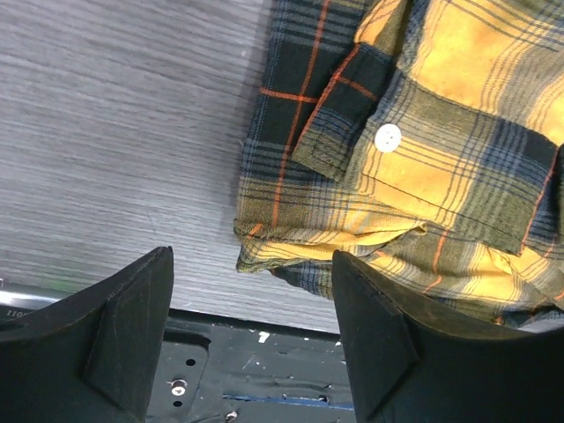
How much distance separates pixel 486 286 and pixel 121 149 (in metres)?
0.231

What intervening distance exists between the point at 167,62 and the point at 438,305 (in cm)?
14.2

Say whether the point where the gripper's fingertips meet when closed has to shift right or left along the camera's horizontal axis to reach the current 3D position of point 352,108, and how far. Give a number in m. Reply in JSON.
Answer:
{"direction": "right", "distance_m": 0.042}

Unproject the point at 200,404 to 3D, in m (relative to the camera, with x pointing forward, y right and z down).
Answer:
(0.259, -0.057, 0.135)

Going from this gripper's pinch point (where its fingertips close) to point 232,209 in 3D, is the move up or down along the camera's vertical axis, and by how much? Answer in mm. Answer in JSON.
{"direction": "up", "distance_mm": 20}

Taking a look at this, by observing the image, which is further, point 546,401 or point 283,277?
point 283,277

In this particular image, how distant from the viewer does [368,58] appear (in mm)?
159

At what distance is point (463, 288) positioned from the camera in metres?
0.239

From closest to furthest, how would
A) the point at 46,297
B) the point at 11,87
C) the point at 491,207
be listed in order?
the point at 11,87 < the point at 491,207 < the point at 46,297

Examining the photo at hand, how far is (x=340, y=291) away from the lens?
135 mm

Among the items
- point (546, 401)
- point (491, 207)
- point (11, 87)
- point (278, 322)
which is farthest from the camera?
point (278, 322)

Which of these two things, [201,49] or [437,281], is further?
[437,281]

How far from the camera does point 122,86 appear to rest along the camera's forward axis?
165 mm

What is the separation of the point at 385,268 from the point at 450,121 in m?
0.082

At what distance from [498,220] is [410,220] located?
0.133 ft

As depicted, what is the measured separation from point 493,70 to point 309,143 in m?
0.089

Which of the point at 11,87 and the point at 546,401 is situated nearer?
the point at 546,401

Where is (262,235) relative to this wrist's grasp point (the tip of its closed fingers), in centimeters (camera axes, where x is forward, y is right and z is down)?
(2.7, 0.3, -0.8)

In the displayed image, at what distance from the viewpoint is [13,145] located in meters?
0.167

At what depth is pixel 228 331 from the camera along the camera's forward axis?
0.239 m

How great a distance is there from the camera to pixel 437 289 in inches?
9.16

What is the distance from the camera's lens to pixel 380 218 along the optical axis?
7.16 inches

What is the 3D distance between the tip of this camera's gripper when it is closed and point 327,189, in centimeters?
5.2

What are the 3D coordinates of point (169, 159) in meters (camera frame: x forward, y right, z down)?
(0.183, -0.055, -0.026)

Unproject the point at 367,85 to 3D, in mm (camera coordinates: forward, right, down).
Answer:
(163, 36, -53)

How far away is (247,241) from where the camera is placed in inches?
7.03
